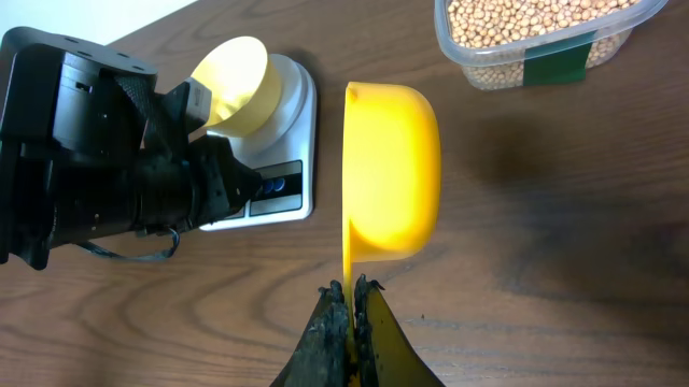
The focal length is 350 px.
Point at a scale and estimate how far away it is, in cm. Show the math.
Pixel: (273, 151)
Edges: (255, 223), (300, 65)
Size in the image = √((300 − 255)² + (223 − 65)²) = 164 px
Actual size ≈ 19.2 cm
Depth = focal length × actual size ÷ size in the image = 350 × 19.2 ÷ 164 = 41.0 cm
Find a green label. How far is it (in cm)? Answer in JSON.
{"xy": [558, 68], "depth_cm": 28.9}
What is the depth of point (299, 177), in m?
0.368
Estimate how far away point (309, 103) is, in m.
0.400
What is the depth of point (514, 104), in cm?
32.2
